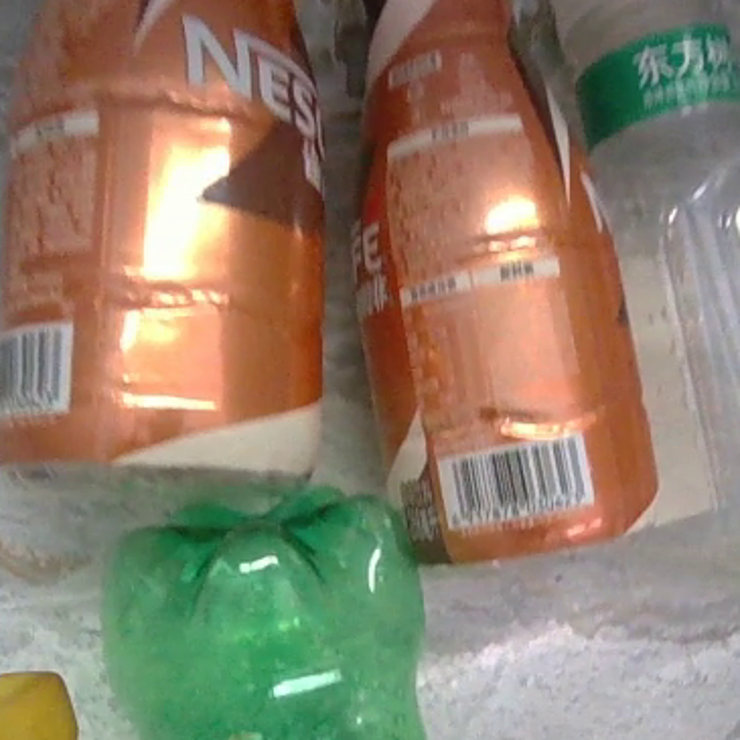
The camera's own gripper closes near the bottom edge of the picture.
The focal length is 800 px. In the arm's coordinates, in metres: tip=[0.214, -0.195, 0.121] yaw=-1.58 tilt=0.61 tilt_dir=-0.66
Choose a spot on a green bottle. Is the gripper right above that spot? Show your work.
Green bottle: at (282, 718)
Going straight down, the gripper lands at: (325, 617)
Offset right in the image ≈ -0.007 m
Offset up in the image ≈ -0.018 m
Image right, in the arm's axes = (cos(yaw), sin(yaw)) = (cos(-1.58), sin(-1.58)) = (-0.009, -1.000)
Image up, in the arm's axes = (-sin(yaw), cos(yaw)) = (1.000, -0.009)
Move = offset right * image right + offset up * image up = -0.007 * (-0.009, -1.000) + (-0.018) * (1.000, -0.009) = (-0.018, 0.007) m
Goal = tip + move = (0.214, -0.195) + (-0.018, 0.007) = (0.196, -0.188) m
Distance to move = sqrt((-0.018)^2 + 0.007^2) = 0.019 m
Lined up (within 0.02 m)? 0.019 < 0.02, so yes
